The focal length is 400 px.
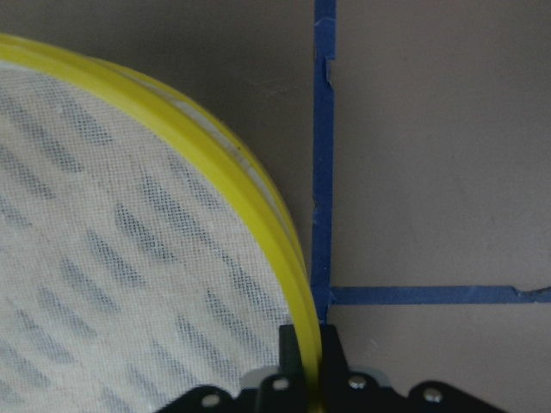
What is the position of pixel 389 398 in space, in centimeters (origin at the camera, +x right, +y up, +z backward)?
(3.0, -5.3, -10.8)

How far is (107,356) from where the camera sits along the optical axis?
17.1 cm

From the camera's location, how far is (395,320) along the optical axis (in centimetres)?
21.3

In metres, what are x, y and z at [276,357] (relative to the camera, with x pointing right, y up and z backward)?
(-0.002, -0.065, -0.167)

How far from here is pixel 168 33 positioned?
186 millimetres

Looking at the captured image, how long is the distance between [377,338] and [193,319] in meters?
0.104

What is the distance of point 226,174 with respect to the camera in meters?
0.117

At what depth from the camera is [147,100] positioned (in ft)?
0.378

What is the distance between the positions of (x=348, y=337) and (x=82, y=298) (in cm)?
13.3

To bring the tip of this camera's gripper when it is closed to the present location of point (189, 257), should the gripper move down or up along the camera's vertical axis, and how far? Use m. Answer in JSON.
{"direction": "up", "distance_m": 0.038}

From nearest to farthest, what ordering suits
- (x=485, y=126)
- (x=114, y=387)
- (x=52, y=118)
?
(x=52, y=118), (x=114, y=387), (x=485, y=126)

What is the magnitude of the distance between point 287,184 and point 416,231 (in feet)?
0.233

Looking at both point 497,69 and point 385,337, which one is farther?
point 385,337

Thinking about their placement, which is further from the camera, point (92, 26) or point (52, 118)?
point (92, 26)

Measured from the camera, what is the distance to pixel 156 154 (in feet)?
0.493

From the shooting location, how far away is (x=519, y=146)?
198mm

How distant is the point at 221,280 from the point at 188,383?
0.169ft

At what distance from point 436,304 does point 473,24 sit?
14.1cm

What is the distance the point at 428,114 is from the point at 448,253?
0.238 ft

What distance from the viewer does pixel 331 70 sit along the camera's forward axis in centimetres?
19.0

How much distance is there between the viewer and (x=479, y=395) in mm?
222

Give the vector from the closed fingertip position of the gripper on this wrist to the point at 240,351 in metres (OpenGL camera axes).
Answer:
(-0.028, -0.002, -0.008)

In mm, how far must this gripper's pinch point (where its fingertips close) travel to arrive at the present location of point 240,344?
29

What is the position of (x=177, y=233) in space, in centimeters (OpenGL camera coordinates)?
(-4.1, -1.2, -16.0)

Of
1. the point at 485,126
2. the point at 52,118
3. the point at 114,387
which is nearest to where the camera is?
the point at 52,118

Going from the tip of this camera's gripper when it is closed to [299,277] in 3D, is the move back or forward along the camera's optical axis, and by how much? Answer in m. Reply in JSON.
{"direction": "back", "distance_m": 0.030}

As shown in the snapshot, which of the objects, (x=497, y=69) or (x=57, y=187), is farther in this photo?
(x=497, y=69)
